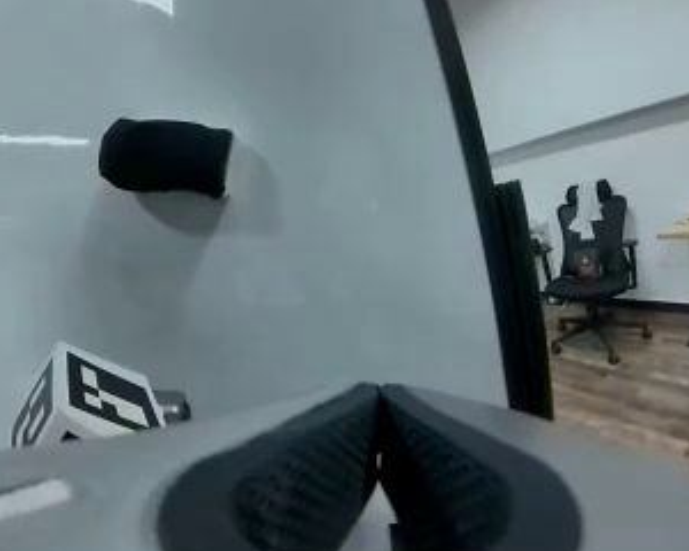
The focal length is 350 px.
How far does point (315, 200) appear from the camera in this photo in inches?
10.96

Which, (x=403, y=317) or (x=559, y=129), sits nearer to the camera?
(x=403, y=317)

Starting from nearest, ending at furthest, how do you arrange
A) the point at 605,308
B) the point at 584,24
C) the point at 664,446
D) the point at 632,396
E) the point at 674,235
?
the point at 664,446, the point at 632,396, the point at 674,235, the point at 584,24, the point at 605,308

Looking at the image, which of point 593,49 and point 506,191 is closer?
point 506,191

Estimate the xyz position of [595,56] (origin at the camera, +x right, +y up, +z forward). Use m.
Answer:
(1.707, 1.447, 1.684)

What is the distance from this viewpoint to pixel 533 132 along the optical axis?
2.33 meters

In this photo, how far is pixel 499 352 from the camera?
291mm

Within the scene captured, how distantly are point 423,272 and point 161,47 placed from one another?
31.5cm

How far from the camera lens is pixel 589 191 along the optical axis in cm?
208.4

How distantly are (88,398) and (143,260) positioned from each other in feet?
0.58

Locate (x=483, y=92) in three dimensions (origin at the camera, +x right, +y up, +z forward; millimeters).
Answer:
(1225, 1602, 2630)

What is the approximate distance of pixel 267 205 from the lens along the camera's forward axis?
0.28m

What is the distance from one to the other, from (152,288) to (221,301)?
0.07m

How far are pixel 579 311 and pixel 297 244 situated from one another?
110.98 inches

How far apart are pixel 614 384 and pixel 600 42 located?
7.179 ft

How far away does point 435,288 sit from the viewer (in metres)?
0.28

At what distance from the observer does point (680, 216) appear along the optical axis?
1.58m

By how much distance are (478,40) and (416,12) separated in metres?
3.10

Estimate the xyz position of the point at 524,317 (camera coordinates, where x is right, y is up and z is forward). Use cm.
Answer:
(15.3, -4.0, 27.6)

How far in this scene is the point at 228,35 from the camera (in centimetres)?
25.7

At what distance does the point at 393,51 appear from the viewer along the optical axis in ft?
0.82

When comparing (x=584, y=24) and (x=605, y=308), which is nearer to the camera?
(x=584, y=24)

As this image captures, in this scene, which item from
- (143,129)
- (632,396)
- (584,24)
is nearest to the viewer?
(143,129)
